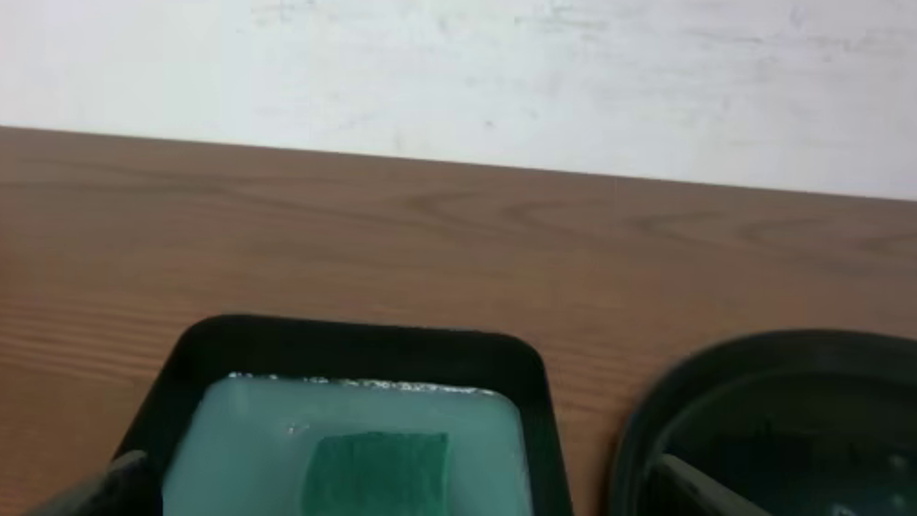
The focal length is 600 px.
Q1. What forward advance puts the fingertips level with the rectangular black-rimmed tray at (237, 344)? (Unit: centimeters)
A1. 20.4 cm.

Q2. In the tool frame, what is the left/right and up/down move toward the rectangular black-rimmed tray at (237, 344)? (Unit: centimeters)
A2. 9.0 cm to the left, then 10.4 cm down.

